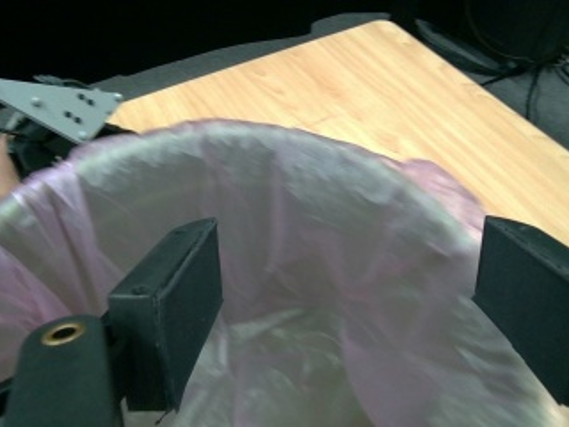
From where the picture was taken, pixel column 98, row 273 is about 0.194 m away.
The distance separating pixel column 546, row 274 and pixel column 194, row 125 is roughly 0.157 m.
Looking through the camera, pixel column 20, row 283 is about 0.173 m away.
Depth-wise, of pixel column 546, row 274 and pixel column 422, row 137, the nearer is pixel column 546, row 274.
